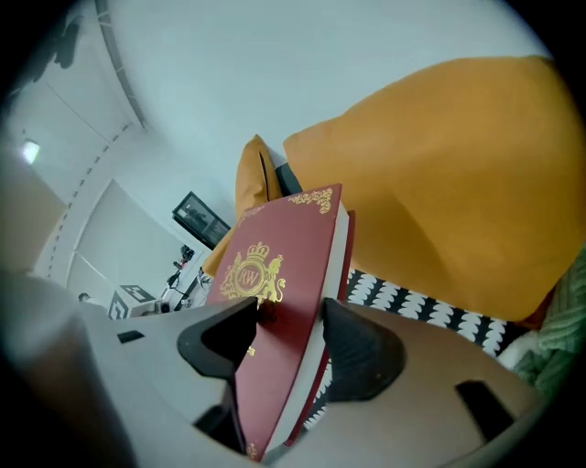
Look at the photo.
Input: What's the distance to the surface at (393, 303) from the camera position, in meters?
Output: 0.256 m.
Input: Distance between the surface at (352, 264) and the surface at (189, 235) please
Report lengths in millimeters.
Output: 2579 mm.
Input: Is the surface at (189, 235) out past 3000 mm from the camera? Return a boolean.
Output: False
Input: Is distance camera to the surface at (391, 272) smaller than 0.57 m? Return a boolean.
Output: True
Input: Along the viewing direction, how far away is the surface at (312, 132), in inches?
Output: 8.4 in.
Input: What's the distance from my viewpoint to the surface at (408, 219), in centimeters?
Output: 14.9 cm.
